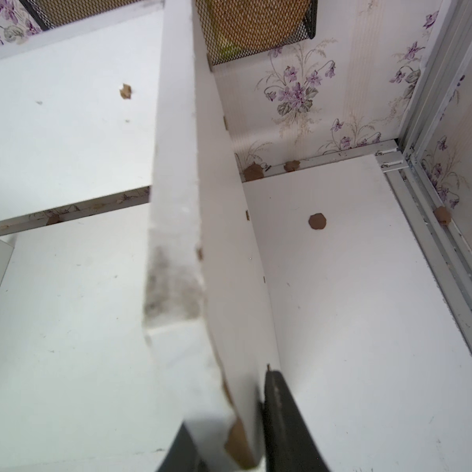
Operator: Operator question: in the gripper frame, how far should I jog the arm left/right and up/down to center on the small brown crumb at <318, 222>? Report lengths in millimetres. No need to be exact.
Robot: right by 136 millimeters; down by 96 millimeters
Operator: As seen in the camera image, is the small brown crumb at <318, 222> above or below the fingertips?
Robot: above
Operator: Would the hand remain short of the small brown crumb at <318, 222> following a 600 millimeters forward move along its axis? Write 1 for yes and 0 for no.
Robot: 0
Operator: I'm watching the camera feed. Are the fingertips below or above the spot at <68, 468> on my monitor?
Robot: above
